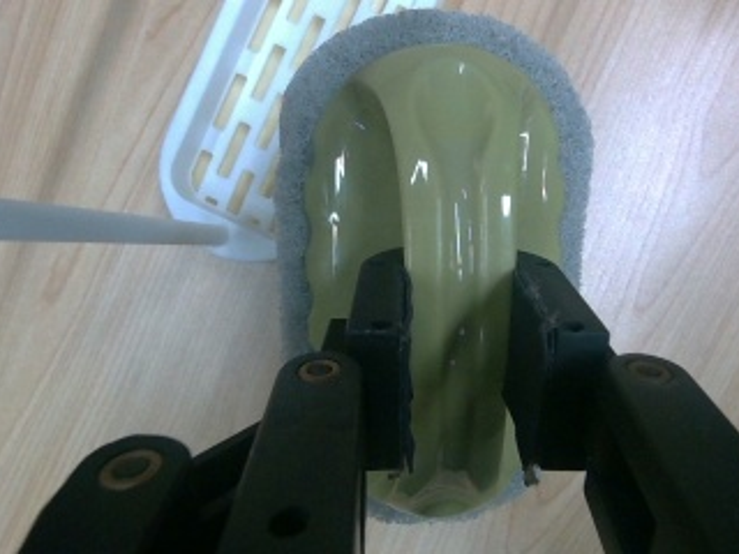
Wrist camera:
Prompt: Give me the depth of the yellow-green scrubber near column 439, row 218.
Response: I'd say 9.2 centimeters.

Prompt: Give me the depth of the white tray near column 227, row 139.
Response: I'd say 19.7 centimeters.

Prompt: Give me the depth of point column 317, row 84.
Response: I'd say 11.9 centimeters.

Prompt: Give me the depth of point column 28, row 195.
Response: I'd say 22.1 centimeters.

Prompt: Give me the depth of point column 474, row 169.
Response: I'd say 9.2 centimeters.

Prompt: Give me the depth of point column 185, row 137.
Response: I'd say 18.7 centimeters.

